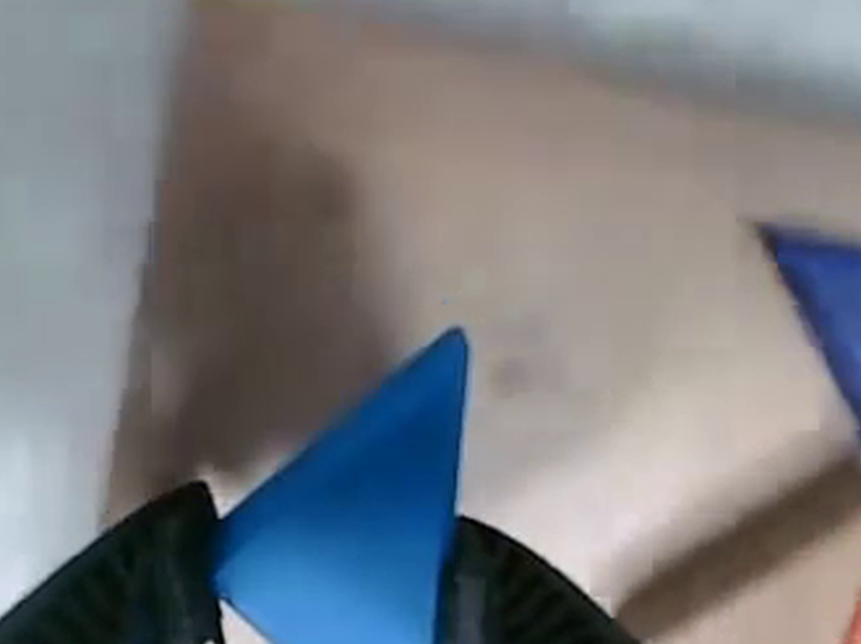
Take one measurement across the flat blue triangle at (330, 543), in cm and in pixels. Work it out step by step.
True size ≈ 2.3 cm
Endpoints: (217, 532), (451, 555)
Size in pixels = √((451 - 217)² + (555 - 532)²) = 235 px
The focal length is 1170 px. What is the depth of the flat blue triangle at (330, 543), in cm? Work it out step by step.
Distance = focal length × true size / size in pixels = 1170 × 2.3 / 235 = 11.5 cm
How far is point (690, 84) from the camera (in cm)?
11.9
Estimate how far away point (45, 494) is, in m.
0.13
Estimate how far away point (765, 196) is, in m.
0.12
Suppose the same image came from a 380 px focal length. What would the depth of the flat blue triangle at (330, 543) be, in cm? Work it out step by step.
Distance = focal length × true size / size in pixels = 380 × 2.3 / 235 = 3.7 cm
